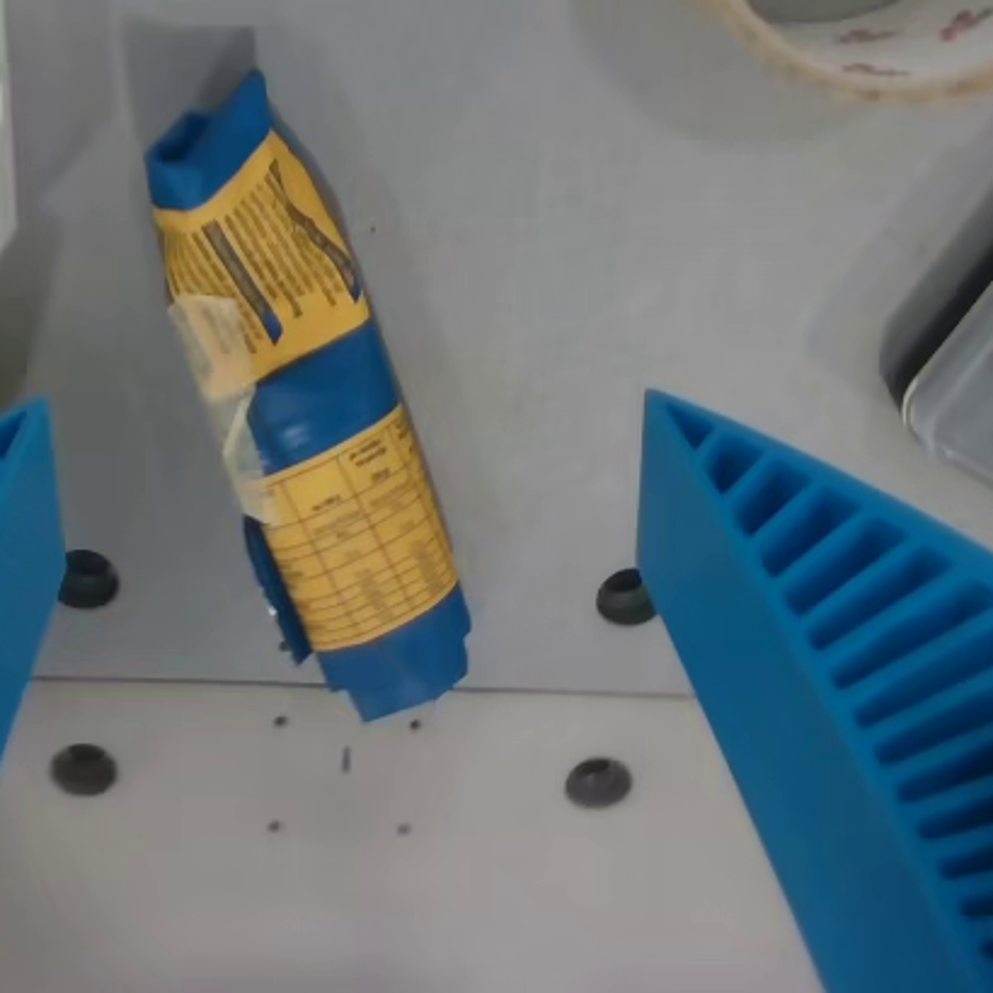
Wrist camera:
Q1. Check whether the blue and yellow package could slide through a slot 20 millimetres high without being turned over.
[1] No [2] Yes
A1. 1

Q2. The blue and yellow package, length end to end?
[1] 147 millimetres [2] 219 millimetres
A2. 1

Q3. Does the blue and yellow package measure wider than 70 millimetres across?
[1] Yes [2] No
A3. 2

